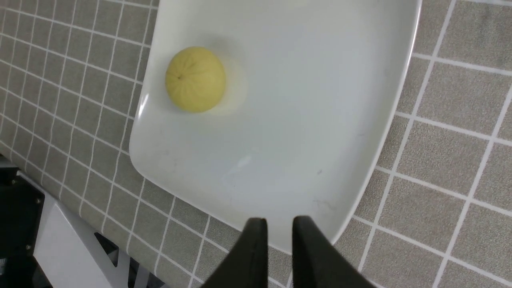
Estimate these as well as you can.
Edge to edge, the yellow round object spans 5.2 cm.
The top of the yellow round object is 4.8 cm above the table.
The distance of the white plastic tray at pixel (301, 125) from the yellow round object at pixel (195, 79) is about 9.4 cm.
